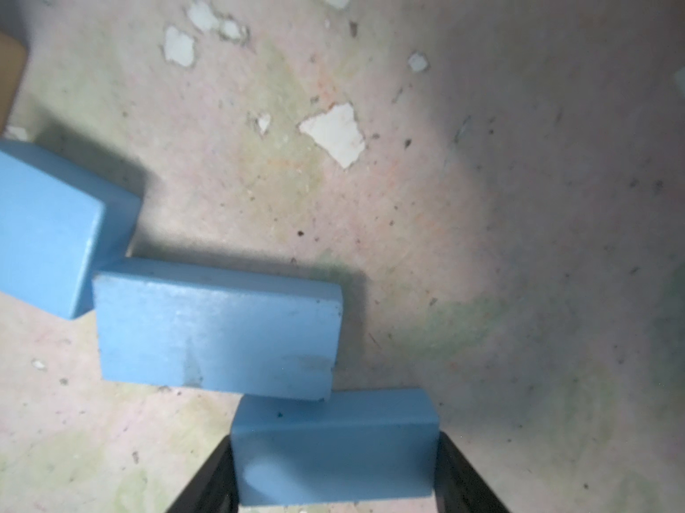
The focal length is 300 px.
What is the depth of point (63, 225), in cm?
6.8
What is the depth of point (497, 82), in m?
0.076
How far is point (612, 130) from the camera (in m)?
0.081
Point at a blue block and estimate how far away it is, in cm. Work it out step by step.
Position in the image: (335, 436)
Endpoints: (233, 452), (437, 442)
Apparent size = √((437 − 233)² + (452 − 442)²) = 204 px
Actual size ≈ 5.8 cm
Depth = focal length × actual size / apparent size = 300 × 5.8 / 204 = 8.5 cm
